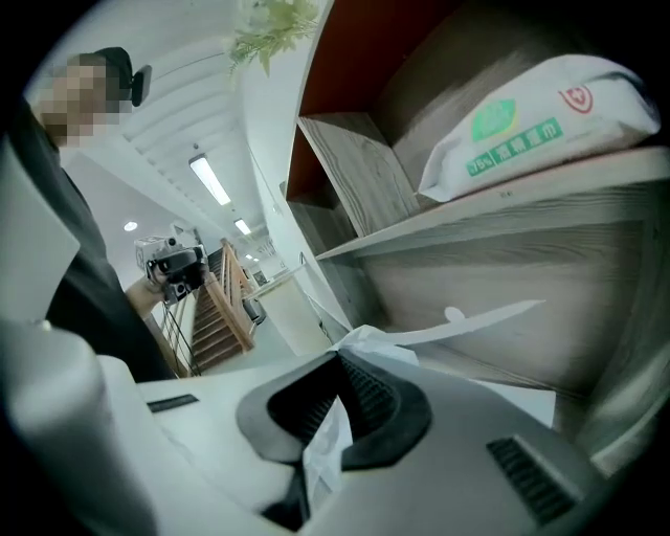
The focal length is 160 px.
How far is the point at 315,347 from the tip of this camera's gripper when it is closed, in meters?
1.160

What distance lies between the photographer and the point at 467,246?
195 millimetres

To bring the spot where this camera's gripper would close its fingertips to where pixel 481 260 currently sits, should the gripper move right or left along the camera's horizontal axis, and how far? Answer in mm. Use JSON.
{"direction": "right", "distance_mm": 216}

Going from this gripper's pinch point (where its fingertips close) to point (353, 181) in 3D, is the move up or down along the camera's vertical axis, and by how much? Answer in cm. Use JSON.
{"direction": "up", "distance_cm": 17.5}

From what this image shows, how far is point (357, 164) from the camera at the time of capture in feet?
0.656

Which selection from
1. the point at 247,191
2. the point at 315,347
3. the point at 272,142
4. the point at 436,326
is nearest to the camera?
the point at 436,326

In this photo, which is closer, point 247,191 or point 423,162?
point 423,162

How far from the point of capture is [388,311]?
51.7 cm

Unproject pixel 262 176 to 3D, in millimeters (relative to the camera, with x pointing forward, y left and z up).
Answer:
(1403, 785, 983)

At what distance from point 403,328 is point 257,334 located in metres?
2.904

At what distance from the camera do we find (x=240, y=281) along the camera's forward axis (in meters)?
3.441

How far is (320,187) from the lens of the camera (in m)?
0.480

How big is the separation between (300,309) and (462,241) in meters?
1.059

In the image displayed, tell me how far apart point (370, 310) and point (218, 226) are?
378.0cm

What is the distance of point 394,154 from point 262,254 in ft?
15.151

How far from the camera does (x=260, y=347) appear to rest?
6.764ft

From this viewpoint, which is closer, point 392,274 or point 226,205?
point 392,274

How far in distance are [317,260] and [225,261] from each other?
11.173 feet

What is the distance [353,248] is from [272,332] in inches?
105.93

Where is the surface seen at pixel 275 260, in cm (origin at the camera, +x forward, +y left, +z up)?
(433.7, 177.8, 31.1)

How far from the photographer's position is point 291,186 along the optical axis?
0.390 meters

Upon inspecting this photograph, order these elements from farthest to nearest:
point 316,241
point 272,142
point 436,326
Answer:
point 272,142, point 316,241, point 436,326

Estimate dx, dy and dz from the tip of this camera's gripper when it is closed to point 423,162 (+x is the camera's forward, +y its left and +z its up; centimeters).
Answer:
(8.7, -13.6, 21.6)

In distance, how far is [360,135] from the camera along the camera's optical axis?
20.2 centimetres

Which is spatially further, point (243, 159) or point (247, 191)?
point (247, 191)

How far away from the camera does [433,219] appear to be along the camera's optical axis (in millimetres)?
107

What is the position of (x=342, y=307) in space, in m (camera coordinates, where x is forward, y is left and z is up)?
(0.516, -0.016, -0.121)
